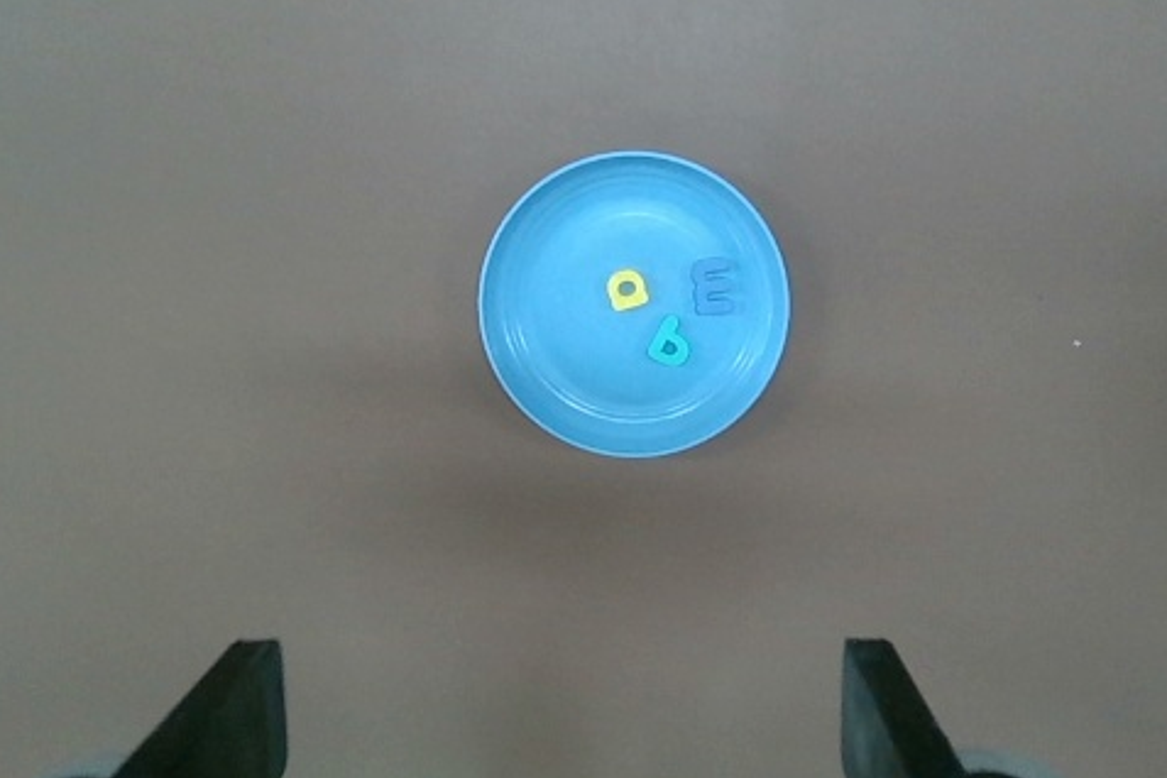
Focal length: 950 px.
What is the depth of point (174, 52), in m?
0.605
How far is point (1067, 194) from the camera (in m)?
0.613
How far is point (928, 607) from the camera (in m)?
0.662
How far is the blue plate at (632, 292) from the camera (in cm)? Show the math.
Actual span ≈ 19.6 cm
Opposite edges: (480, 304), (789, 304)
Apparent span = 789 - 480 = 309 px
Distance from the camera = focal length * actual span / apparent span = 950 * 19.6 / 309 = 60.3 cm
